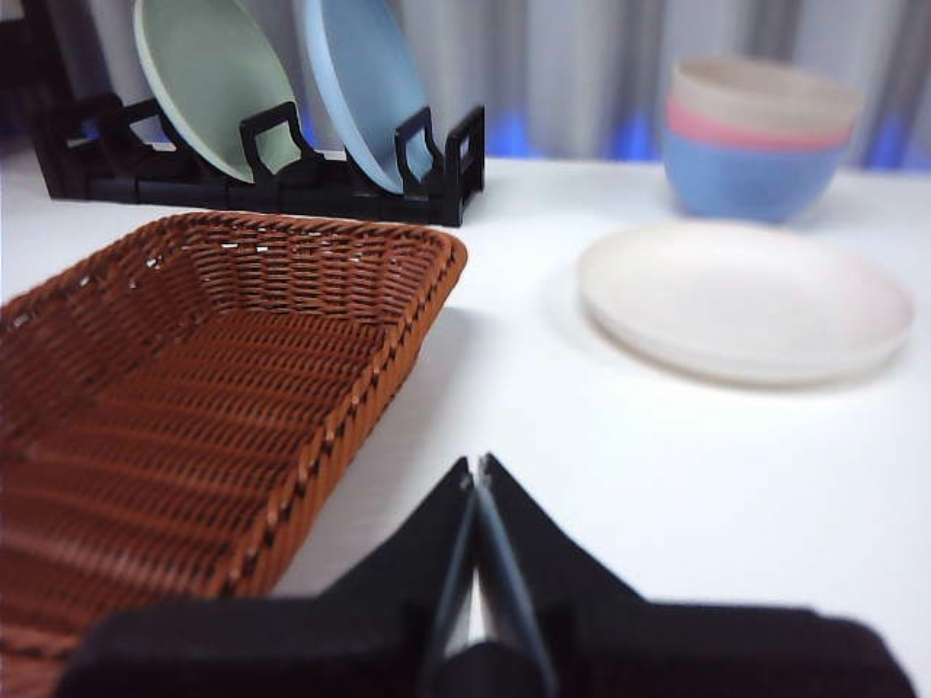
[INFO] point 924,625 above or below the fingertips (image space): below
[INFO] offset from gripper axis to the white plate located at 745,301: right 180 mm and down 59 mm
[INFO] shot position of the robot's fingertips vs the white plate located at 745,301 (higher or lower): lower
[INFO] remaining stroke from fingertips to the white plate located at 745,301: 318 mm
